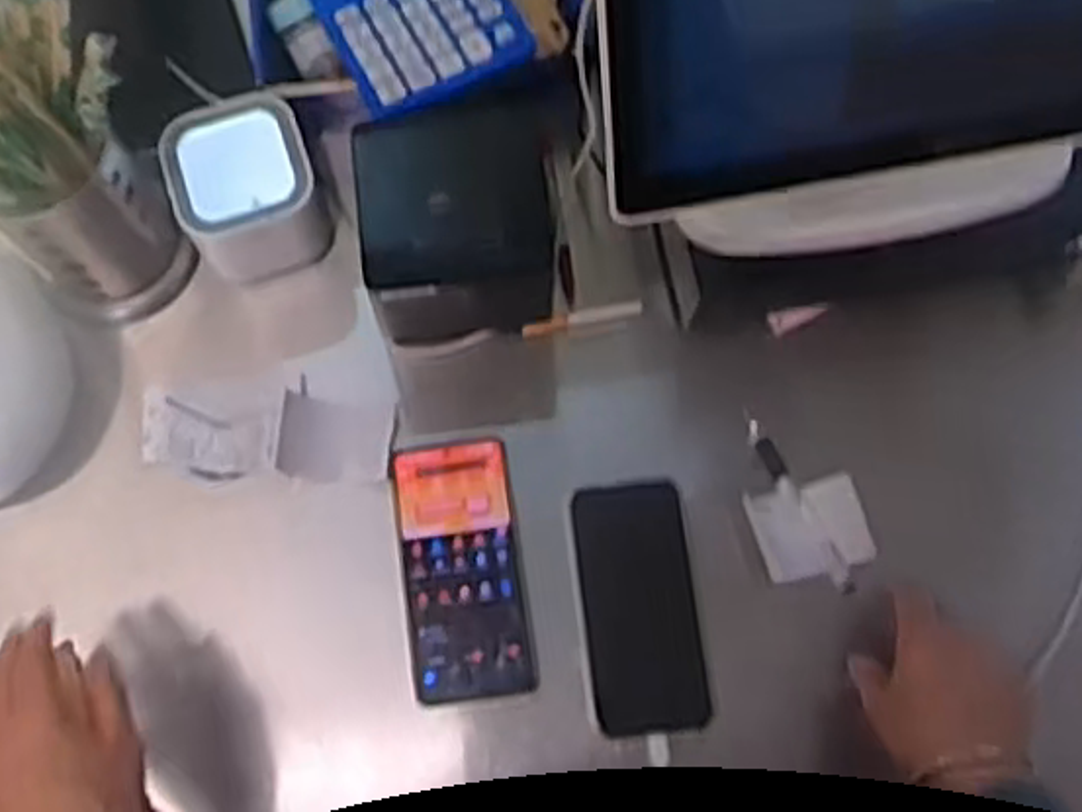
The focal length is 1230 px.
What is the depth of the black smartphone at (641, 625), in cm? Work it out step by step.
Edge pixels: (620, 483), (657, 734)
Physical size across the line of sight ≈ 16.3 cm
Apparent size = √((657 − 620)² + (734 − 483)²) = 254 px
Depth = focal length × physical size ÷ apparent size = 1230 × 16.3 ÷ 254 = 78.9 cm
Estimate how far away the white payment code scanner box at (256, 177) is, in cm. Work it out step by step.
Edge pixels: (216, 103), (274, 277)
Physical size across the line of sight ≈ 12.4 cm
Apparent size = √((274 − 216)² + (277 − 103)²) = 183 px
Depth = focal length × physical size ÷ apparent size = 1230 × 12.4 ÷ 183 = 83.3 cm
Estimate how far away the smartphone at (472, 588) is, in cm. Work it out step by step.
Edge pixels: (441, 442), (477, 700)
Physical size across the line of sight ≈ 16.9 cm
Apparent size = √((477 − 441)² + (700 − 442)²) = 260 px
Depth = focal length × physical size ÷ apparent size = 1230 × 16.9 ÷ 260 = 80.0 cm
